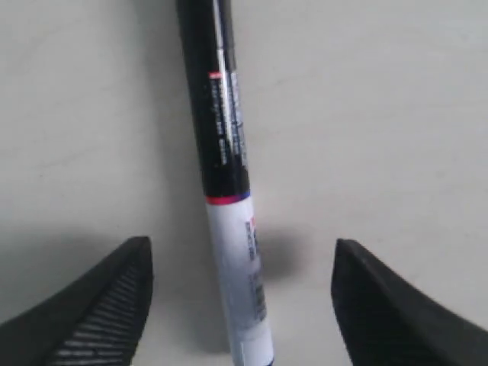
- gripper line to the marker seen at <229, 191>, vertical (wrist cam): Up: 26mm.
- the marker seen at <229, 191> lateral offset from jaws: Left: 6mm.
